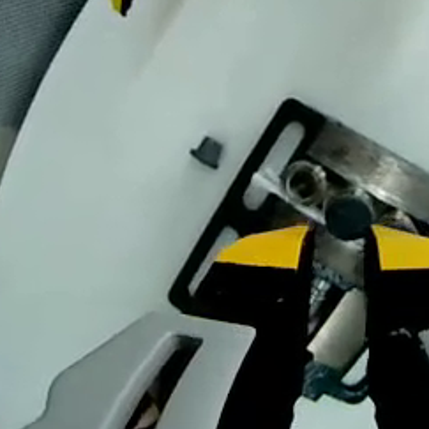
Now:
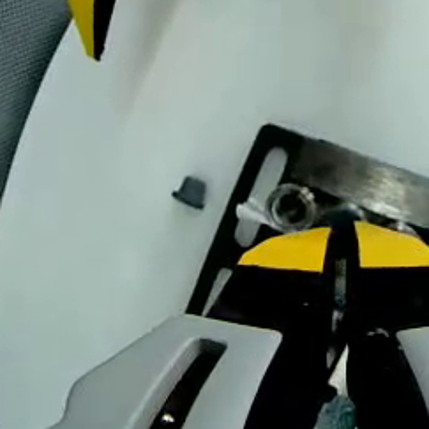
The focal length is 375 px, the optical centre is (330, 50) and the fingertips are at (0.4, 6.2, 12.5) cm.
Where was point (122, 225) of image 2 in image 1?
[134, 175]
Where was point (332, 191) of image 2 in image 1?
[343, 173]
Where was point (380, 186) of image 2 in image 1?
[387, 175]
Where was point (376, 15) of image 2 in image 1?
[402, 9]
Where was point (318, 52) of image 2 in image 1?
[344, 37]
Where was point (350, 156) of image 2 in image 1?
[365, 142]
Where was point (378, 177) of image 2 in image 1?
[387, 167]
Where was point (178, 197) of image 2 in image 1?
[195, 155]
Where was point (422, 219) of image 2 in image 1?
[421, 212]
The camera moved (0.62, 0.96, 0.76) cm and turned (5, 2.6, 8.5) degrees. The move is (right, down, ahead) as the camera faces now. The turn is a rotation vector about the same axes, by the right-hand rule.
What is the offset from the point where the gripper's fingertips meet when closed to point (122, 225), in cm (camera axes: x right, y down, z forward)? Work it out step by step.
Same point in image 1: (134, 175)
Lens distortion: too large to triangulate
Depth ~ 18.3 cm
Right of the camera ~ -12.5 cm
Down from the camera ~ 10.5 cm
Offset = (right, down, depth) - fingertips = (-12.5, 10.5, 18.3) - (0.4, 6.2, 12.5) = (-12.9, 4.3, 5.8) cm
Between the fingers? no
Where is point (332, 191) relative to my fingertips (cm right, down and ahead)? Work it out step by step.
Same point in image 1: (343, 173)
Lens distortion: too large to triangulate
Depth ~ 14.7 cm
Right of the camera ~ 0.1 cm
Down from the camera ~ 5.8 cm
Offset = (right, down, depth) - fingertips = (0.1, 5.8, 14.7) - (0.4, 6.2, 12.5) = (-0.3, -0.4, 2.2) cm
Between the fingers? no
